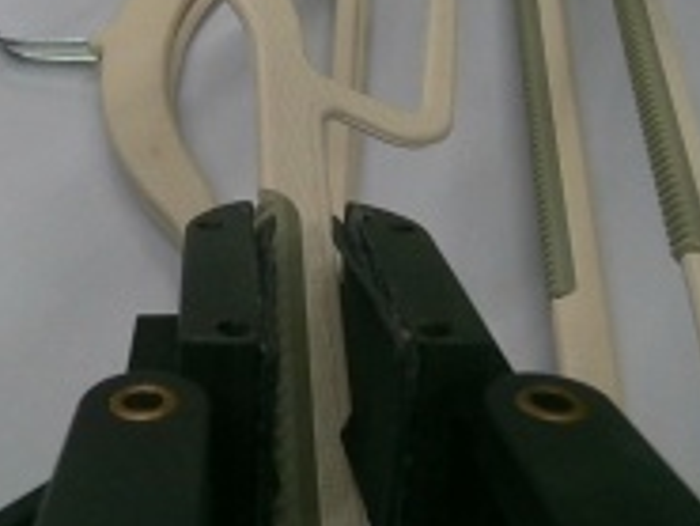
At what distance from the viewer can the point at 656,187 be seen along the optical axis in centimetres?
21.9

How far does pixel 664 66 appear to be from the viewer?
242mm

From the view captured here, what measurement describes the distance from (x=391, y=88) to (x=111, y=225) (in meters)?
0.087

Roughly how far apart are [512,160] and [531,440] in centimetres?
15.8

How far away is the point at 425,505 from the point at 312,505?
0.44 inches

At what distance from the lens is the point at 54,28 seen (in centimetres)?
24.1

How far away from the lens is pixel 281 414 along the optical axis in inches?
3.52

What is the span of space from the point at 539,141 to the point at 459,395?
5.94 inches

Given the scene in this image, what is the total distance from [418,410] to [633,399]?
121mm

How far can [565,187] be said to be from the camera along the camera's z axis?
0.213m

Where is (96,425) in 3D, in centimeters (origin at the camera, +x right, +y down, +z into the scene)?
(-2.1, 1.4, 6.8)

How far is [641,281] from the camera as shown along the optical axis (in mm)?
203

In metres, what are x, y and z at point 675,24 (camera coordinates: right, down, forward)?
(0.093, -0.069, 0.252)

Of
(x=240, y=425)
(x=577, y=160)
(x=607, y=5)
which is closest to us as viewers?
(x=240, y=425)

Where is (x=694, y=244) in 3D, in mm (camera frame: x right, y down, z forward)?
(79, -5, 207)

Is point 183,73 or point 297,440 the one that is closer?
point 297,440

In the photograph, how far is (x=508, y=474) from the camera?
0.229ft

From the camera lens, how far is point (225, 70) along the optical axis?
0.233 metres

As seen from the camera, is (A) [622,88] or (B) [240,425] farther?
(A) [622,88]

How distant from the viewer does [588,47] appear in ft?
0.806

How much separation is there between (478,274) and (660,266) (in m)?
0.042

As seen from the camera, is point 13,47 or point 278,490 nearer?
point 278,490

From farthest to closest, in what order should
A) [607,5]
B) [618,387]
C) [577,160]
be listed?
[607,5]
[577,160]
[618,387]
